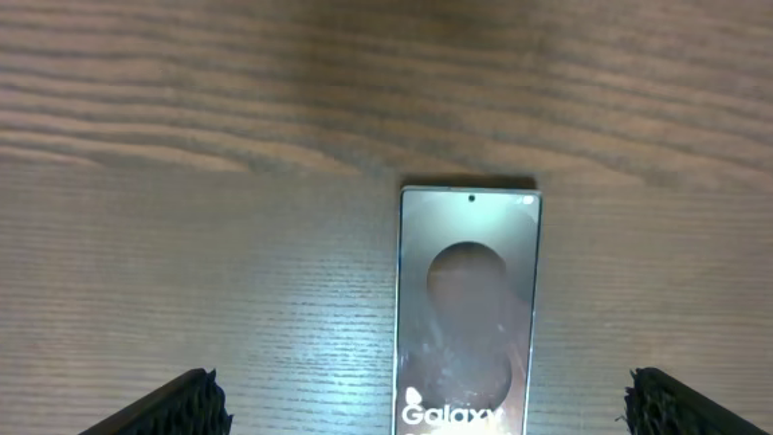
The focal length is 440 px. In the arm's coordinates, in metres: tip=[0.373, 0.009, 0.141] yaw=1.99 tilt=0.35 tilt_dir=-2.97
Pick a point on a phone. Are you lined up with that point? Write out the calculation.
Phone: at (469, 227)
Going straight down, the gripper lands at: (398, 274)
Offset right in the picture ≈ 0.036 m
Offset up in the picture ≈ 0.025 m
Picture right, in the arm's axes = (cos(yaw), sin(yaw)) = (cos(1.99), sin(1.99)) = (-0.407, 0.913)
Picture up, in the arm's axes = (-sin(yaw), cos(yaw)) = (-0.913, -0.407)
Move = offset right × picture right + offset up × picture up = 0.036 × (-0.407, 0.913) + 0.025 × (-0.913, -0.407) = (-0.037, 0.023) m
New position = tip + move = (0.373, 0.009) + (-0.037, 0.023) = (0.336, 0.032) m
Distance to move = √((-0.037)² + 0.023²) = 0.044 m
Lined up (within 0.02 m)? 0.044 ≥ 0.02, so no
